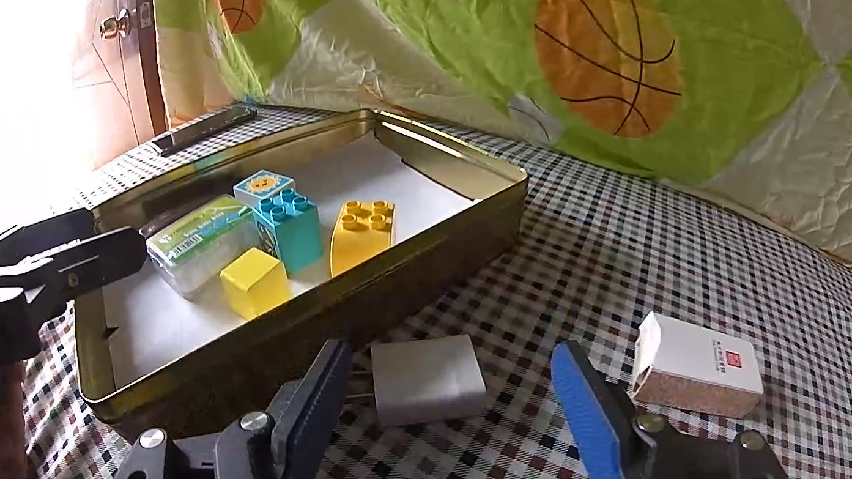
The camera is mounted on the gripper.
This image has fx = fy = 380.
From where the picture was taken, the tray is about 12.9 cm away.
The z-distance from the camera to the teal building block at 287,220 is 20.0 cm.
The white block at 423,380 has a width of 4.6 cm.
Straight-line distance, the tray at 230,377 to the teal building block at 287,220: 9.9 cm.
